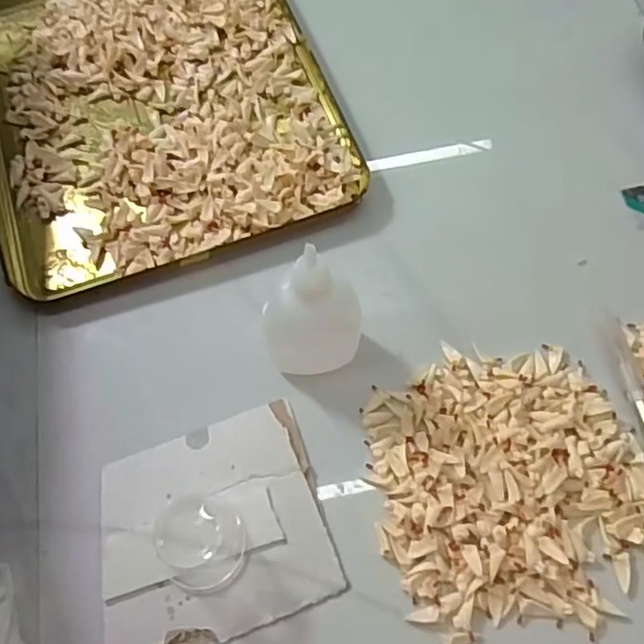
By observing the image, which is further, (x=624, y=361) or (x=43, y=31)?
(x=43, y=31)

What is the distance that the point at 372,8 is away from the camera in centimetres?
43.8

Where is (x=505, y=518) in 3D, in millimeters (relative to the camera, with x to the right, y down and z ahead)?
(81, 87, 281)

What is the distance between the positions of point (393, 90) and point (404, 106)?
0.60 inches

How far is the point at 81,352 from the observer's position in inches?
12.50

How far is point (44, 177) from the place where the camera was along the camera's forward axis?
1.160 feet

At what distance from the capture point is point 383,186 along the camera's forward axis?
360mm

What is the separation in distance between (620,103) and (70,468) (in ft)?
1.224

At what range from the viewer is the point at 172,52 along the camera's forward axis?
39.2cm

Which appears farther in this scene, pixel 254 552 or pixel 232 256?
pixel 232 256

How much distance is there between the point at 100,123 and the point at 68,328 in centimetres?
13.4

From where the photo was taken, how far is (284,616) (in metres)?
0.269

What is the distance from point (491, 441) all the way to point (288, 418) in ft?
0.310

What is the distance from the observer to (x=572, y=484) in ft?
0.940

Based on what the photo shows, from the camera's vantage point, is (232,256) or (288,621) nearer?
(288,621)

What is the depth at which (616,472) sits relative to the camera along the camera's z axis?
290 mm

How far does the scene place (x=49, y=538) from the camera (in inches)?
11.05

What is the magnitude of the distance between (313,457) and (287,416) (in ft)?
0.076

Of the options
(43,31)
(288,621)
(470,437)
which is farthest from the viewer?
(43,31)

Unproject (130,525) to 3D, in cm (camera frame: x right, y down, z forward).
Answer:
(-8.5, 8.9, 27.7)

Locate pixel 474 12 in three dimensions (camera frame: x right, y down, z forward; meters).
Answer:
(0.104, -0.211, 0.432)

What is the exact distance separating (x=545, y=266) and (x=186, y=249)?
193 millimetres

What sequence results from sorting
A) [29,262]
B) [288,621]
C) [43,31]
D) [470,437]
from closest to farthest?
1. [288,621]
2. [470,437]
3. [29,262]
4. [43,31]
